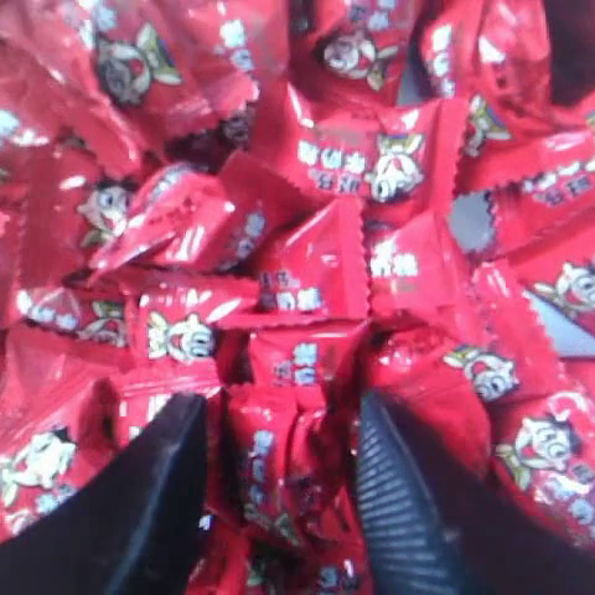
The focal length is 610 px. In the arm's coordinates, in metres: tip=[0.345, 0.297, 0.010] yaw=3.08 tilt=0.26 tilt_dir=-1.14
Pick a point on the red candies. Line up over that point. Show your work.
Red candies: pixel (278, 458)
Spot straight below the gripper: (282, 433)
Gap right in the image ≈ 0.000 m
Gap up in the image ≈ -0.001 m
Image right, in the arm's axes = (cos(yaw), sin(yaw)) = (cos(3.08), sin(3.08)) = (-0.998, 0.062)
Image up, in the arm's axes = (-sin(yaw), cos(yaw)) = (-0.062, -0.998)
Move = gap right · image right + gap up · image up = 0.000 · (-0.998, 0.062) + (-0.001) · (-0.062, -0.998) = (0.000, 0.001) m
New position = tip + move = (0.345, 0.297) + (0.000, 0.001) = (0.345, 0.298) m
Length of the move = √(0.000² + 0.001²) = 0.001 m
Lined up already (within 0.02 m)? 0.001 < 0.02, so yes
